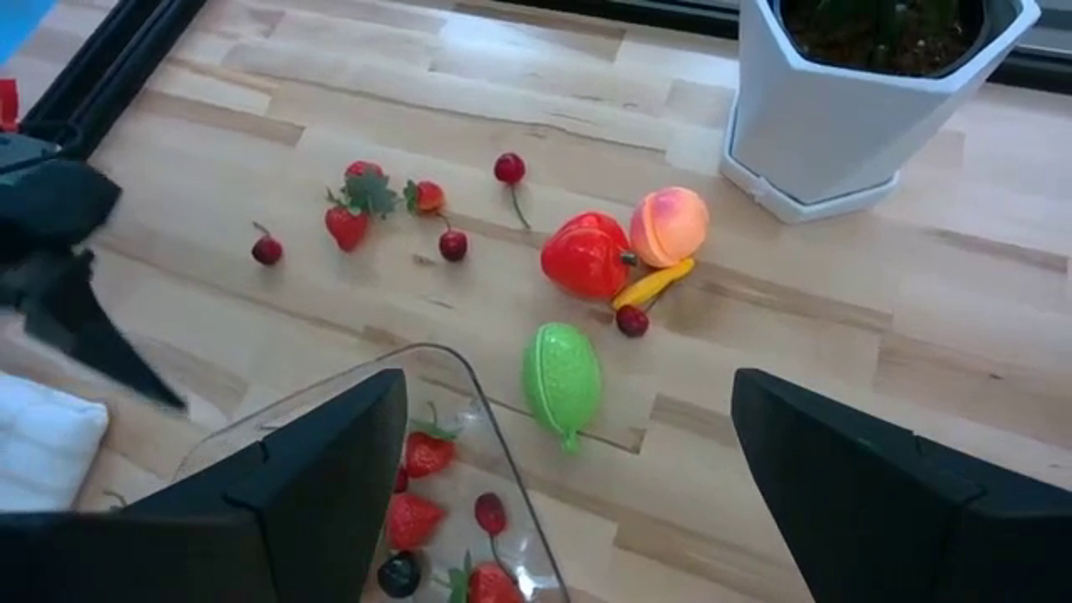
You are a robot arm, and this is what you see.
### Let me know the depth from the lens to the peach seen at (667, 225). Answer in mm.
370 mm

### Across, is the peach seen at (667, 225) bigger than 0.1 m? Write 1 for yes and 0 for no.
0

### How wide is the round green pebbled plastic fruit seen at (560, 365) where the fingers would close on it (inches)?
1.9 in

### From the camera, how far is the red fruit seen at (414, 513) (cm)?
33.5 cm

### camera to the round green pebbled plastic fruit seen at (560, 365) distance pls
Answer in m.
0.337 m

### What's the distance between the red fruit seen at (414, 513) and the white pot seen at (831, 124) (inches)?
13.2 in

